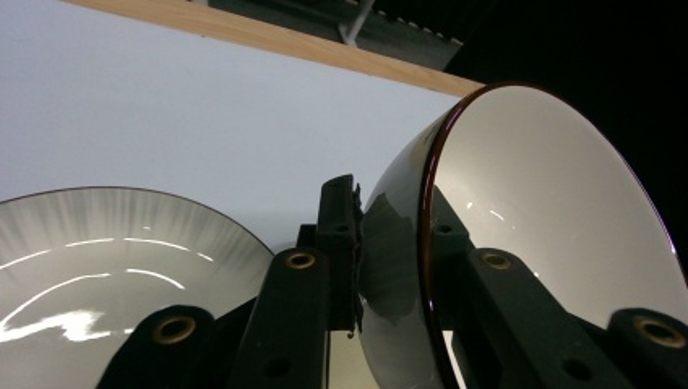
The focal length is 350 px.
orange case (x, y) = Can't see any orange case
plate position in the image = (98, 268)
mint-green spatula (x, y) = No mint-green spatula visible
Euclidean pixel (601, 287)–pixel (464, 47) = 1636mm
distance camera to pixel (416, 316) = 71mm
